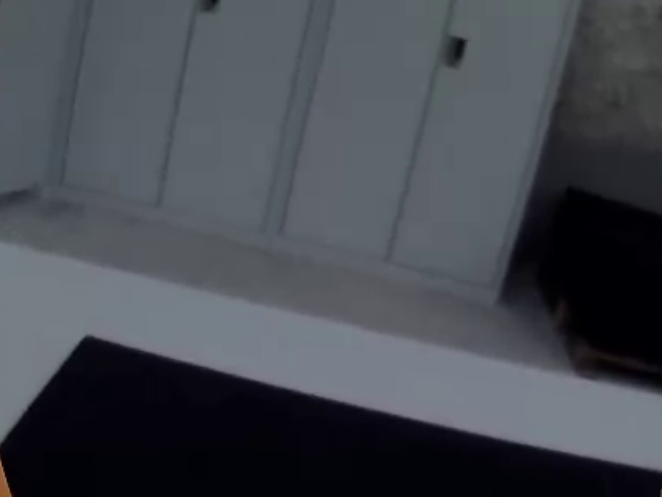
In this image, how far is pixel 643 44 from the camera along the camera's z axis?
3801mm

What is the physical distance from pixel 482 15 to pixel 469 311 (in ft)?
3.983

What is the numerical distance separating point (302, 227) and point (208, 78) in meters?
0.742

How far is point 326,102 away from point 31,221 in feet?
4.292

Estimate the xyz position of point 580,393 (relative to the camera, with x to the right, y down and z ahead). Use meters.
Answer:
(0.339, 0.195, 1.153)

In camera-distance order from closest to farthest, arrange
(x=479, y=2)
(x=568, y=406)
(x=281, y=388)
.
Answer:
(x=281, y=388), (x=568, y=406), (x=479, y=2)

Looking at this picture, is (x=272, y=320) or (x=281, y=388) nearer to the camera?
(x=281, y=388)

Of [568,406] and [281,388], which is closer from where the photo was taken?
[281,388]

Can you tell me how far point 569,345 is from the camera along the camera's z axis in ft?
11.239

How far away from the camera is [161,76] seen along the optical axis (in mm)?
3555

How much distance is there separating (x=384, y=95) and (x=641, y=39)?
1.315 meters

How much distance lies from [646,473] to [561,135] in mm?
3197

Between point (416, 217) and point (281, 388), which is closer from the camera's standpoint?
point (281, 388)

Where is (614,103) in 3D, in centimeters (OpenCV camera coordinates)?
(131.5, -68.4, 389.6)

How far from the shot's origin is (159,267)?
10.763ft

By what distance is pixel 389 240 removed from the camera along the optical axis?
12.079 feet

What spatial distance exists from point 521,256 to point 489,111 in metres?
0.933

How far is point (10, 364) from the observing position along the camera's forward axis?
87.4 cm

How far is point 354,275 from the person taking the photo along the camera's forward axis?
3688 millimetres

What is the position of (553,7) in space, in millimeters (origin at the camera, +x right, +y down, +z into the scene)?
(884, -973, 3329)

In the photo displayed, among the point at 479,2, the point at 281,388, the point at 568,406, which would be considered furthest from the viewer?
the point at 479,2

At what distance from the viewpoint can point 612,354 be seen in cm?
317.6

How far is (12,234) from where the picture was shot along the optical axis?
10.743ft
